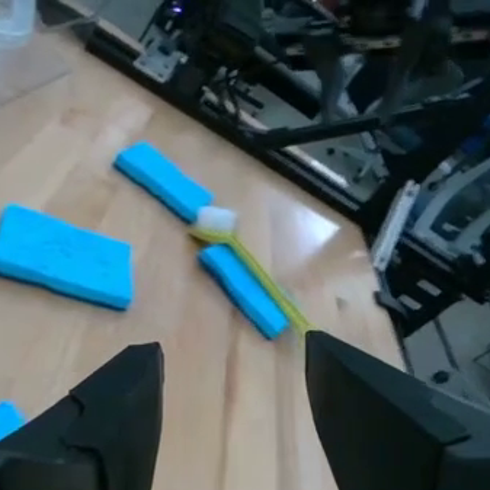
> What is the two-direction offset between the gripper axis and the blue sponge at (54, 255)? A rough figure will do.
Left: 11 cm and down: 5 cm.
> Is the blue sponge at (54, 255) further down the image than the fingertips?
No.
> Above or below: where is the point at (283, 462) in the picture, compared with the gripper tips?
Below.
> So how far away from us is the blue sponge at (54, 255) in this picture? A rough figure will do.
Around 34 cm.
